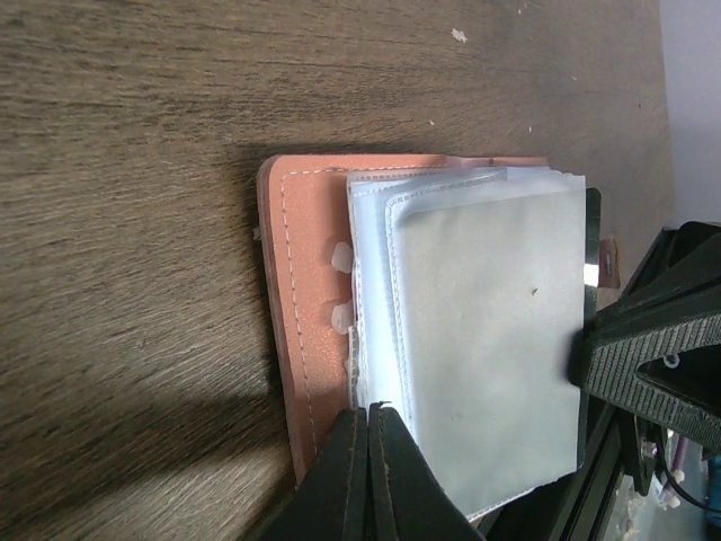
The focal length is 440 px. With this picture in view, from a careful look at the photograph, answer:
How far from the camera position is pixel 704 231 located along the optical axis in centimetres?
16.2

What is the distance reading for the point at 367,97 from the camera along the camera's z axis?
111 mm

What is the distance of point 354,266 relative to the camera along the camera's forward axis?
0.307 ft

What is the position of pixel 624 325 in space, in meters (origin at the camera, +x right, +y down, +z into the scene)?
(0.072, 0.014, 0.121)

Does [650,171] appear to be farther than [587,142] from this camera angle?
Yes

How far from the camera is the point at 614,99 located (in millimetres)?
309

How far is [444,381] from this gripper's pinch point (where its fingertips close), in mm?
24

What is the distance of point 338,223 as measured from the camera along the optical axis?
0.092 metres

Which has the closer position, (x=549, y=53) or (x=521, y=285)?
(x=521, y=285)

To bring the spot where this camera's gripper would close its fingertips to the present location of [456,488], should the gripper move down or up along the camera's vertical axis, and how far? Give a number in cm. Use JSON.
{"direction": "down", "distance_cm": 2.1}

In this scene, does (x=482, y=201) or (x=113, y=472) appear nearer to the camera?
(x=113, y=472)

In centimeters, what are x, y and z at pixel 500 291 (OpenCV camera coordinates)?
(3.3, 0.4, 10.8)

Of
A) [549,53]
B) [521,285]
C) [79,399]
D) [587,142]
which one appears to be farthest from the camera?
[587,142]

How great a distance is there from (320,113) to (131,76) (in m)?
0.041

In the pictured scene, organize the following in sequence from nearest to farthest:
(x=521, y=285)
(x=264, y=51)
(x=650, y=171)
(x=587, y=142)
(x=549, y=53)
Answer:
1. (x=264, y=51)
2. (x=521, y=285)
3. (x=549, y=53)
4. (x=587, y=142)
5. (x=650, y=171)

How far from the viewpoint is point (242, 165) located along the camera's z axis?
0.274ft

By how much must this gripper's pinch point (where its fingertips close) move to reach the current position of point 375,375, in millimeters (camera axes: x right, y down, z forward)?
(2, -12, 4)

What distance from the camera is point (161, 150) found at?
72mm

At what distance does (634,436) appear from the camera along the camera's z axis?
0.272 metres

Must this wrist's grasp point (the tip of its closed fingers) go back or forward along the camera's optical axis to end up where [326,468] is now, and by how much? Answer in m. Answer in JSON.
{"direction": "back", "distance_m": 0.029}

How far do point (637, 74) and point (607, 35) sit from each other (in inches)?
3.72

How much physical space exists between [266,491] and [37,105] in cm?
7.5

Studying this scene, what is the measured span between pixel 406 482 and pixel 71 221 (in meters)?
0.060

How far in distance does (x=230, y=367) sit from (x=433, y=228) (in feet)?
0.169

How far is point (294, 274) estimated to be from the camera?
86mm

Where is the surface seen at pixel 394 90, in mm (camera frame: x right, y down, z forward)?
(8, -50, 119)

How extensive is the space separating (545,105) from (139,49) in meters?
0.188
